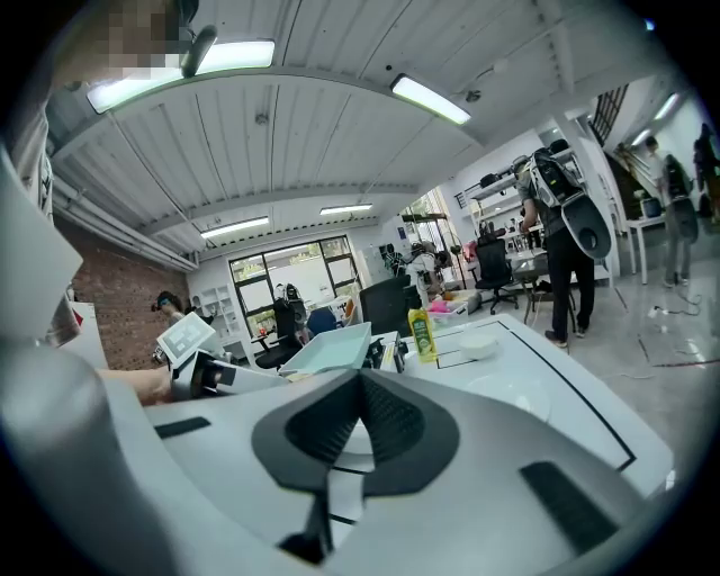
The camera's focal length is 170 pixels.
the surface at (323, 221) z-depth = 14.0 ft.
the surface at (262, 295) depth from viewpoint = 12.4 ft.
the surface at (441, 320) depth (from camera) = 7.0 ft.
depth at the surface at (473, 324) = 1.6 ft.
dist the surface at (441, 320) to the surface at (323, 221) = 12.1 ft.
closest between the surface at (422, 137) and the surface at (442, 162) = The surface at (422, 137).
sensor-to-surface at (246, 323) distance = 11.7 ft.
